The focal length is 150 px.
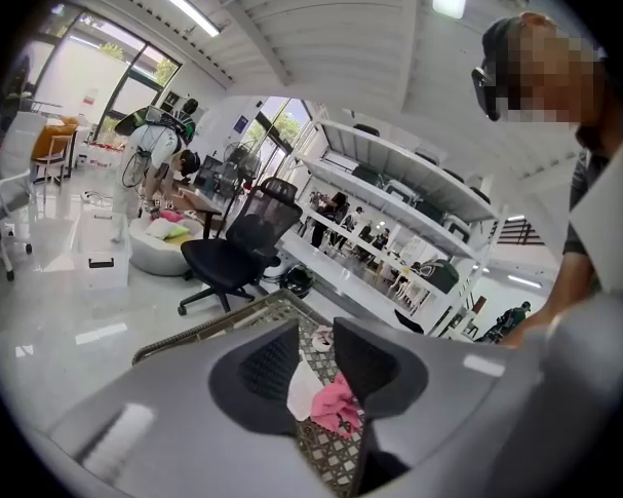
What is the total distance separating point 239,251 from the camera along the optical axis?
4.006ft

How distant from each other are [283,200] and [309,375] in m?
1.178

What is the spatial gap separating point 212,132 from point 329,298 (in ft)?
14.331

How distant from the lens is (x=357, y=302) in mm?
1188

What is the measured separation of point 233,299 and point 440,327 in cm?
184.0

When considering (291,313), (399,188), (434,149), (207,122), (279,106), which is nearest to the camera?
(291,313)

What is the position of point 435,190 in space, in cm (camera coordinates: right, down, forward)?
(124.2, -57.8, 123.8)

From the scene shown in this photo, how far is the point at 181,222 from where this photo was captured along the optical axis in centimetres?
142.5

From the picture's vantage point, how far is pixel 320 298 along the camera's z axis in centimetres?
182.1

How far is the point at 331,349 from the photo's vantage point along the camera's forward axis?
517 millimetres

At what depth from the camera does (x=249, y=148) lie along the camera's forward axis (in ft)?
13.580

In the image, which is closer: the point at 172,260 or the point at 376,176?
the point at 172,260

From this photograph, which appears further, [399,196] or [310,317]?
[399,196]

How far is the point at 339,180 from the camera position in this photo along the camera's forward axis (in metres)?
1.388

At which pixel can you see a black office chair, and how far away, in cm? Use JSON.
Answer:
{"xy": [237, 252], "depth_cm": 118.8}

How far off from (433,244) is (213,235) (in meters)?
2.907

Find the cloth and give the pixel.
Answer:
(340,407)

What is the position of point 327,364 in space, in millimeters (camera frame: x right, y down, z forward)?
(54, 384, 448)

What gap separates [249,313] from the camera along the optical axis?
0.473 m
